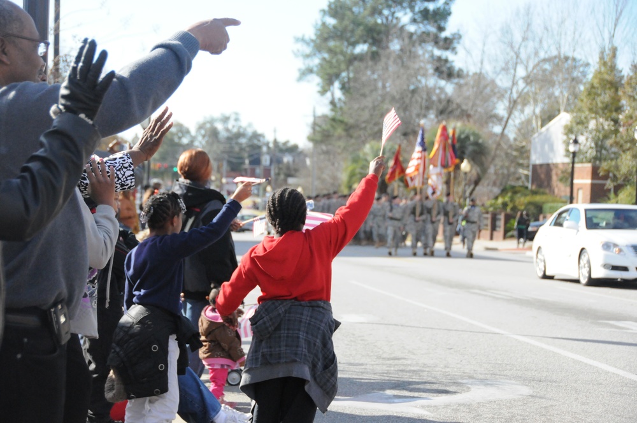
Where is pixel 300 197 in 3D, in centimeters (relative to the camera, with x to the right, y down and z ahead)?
(-10, -8, 441)

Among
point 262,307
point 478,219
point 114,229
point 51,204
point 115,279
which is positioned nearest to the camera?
point 51,204

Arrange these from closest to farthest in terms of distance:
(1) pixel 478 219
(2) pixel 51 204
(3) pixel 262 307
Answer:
(2) pixel 51 204
(3) pixel 262 307
(1) pixel 478 219

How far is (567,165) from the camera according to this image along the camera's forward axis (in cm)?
5072

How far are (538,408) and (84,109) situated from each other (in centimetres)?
492

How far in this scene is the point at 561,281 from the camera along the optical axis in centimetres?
1691

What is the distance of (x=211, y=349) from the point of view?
616 cm

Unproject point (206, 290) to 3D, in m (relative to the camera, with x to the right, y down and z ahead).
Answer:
(-0.87, 0.61, 6.06)

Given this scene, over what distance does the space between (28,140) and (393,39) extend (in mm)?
54163

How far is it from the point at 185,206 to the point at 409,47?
1932 inches

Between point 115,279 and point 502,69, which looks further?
point 502,69

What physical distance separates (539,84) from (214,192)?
6009 centimetres

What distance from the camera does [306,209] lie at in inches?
174

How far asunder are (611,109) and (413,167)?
13171 millimetres

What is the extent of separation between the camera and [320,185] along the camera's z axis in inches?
2581

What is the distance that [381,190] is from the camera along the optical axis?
45.3 meters

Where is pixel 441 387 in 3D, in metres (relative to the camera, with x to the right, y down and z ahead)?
(1.08, 1.55, 6.89)

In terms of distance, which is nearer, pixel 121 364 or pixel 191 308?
pixel 121 364

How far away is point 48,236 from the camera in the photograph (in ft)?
8.11

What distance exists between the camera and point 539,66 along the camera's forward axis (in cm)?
5466

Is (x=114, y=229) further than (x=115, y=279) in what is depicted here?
No

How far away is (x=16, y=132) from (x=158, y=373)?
7.80 ft

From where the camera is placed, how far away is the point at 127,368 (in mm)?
4469
